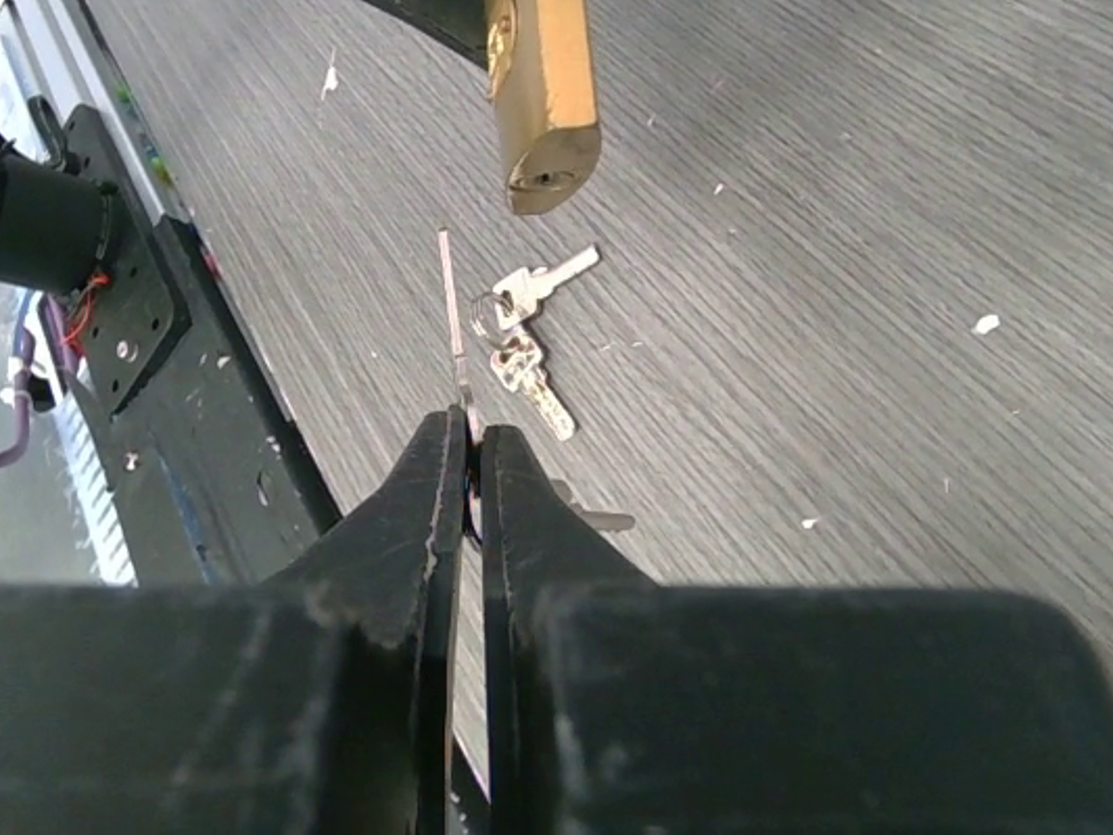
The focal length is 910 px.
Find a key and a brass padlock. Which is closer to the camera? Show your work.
Key: at (527, 287), depth ≈ 29.1 cm
Brass padlock: at (539, 40), depth ≈ 15.4 cm
Depths: 15.4 < 29.1
Closer to the camera: brass padlock
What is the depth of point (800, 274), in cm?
23.6
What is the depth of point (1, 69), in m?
0.638
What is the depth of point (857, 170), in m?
0.232
